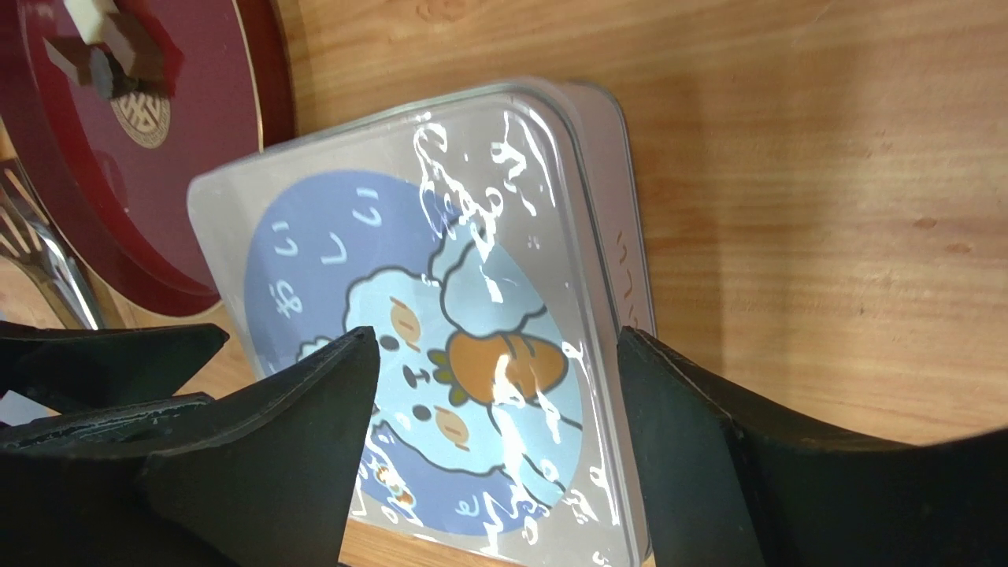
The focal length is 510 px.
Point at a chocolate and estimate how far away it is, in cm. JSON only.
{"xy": [131, 44], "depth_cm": 28.8}
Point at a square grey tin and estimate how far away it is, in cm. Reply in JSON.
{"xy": [431, 223], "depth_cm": 16.6}
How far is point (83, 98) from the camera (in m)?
0.36
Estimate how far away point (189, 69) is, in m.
0.30
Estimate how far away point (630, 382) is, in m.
0.13
